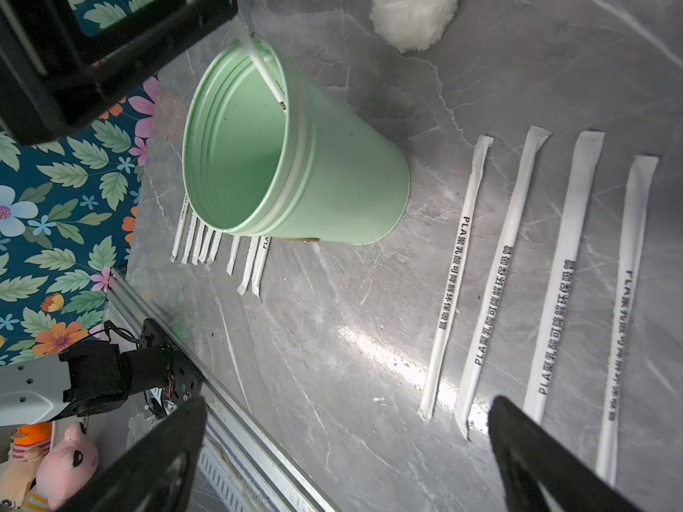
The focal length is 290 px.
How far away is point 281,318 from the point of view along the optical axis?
0.36 metres

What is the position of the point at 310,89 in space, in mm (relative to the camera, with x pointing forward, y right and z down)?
(159, -17, -88)

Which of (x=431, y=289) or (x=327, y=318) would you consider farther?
(x=327, y=318)

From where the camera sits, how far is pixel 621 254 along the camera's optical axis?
18.6 centimetres

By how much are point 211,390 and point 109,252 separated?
0.46 metres

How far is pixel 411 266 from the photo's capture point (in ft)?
0.87

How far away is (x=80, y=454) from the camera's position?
2.066 feet

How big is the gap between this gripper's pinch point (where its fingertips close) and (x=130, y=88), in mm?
143

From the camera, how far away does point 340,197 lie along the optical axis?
190 millimetres

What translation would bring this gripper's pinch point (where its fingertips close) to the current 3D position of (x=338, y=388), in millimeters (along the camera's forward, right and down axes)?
(211, -2, 82)

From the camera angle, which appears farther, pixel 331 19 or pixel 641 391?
pixel 331 19

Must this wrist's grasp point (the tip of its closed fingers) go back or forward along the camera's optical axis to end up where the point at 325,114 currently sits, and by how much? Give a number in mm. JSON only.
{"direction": "forward", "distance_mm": 69}

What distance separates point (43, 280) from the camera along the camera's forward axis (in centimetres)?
59.4

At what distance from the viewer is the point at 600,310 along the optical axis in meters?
0.19

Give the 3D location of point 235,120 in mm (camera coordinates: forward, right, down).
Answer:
(206, -77, -92)

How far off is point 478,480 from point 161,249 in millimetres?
572

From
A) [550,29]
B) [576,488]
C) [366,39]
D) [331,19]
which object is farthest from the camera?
[331,19]

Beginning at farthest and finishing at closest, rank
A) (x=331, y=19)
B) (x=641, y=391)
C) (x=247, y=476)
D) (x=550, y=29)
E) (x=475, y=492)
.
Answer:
(x=247, y=476) → (x=331, y=19) → (x=475, y=492) → (x=550, y=29) → (x=641, y=391)

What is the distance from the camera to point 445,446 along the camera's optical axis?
0.805 feet

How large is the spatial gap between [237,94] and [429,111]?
165 mm

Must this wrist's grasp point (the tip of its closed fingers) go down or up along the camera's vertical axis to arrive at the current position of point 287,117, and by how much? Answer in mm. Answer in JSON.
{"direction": "up", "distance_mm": 112}

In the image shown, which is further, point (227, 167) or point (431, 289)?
point (431, 289)

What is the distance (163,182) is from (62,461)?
1.965 ft

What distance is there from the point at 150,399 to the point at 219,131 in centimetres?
52.8

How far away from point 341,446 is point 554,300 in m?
0.24

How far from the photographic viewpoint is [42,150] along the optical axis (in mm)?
527

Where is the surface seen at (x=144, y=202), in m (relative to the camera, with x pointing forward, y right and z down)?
(0.585, -0.406, -0.103)
